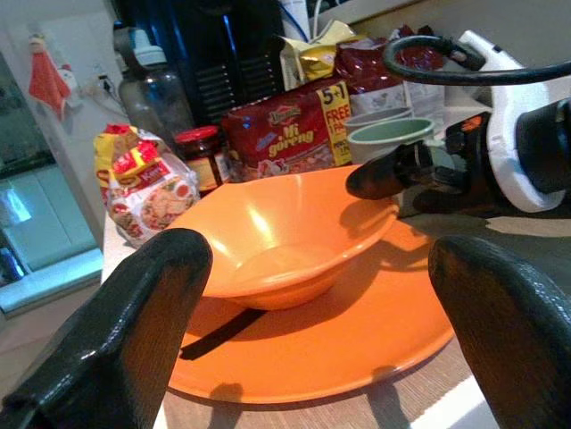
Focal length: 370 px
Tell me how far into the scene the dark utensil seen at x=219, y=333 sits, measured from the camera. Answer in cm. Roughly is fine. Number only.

24

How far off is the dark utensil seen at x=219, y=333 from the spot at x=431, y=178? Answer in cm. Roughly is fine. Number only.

16

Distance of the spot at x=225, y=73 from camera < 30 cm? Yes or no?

No

